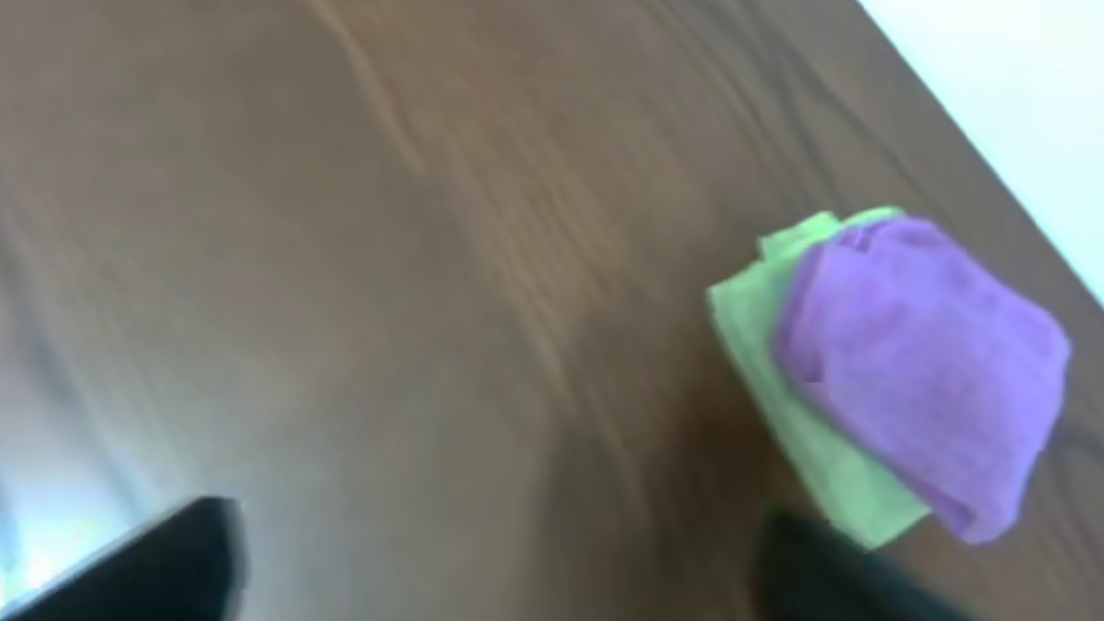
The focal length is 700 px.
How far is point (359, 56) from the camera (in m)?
0.387
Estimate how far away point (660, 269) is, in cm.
38.5
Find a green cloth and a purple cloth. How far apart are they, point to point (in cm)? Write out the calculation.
Green cloth: at (860, 493), depth ≈ 34.6 cm
Purple cloth: at (922, 353), depth ≈ 32.1 cm
Offset in the image plane ≈ 7.4 cm
Depth offset = 34.6 − 32.1 = 2.5 cm
Straight-line distance = √(offset in the image plane² + depth offset²) = √(7.4² + 2.5²) = 7.8 cm
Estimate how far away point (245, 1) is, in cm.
38.3
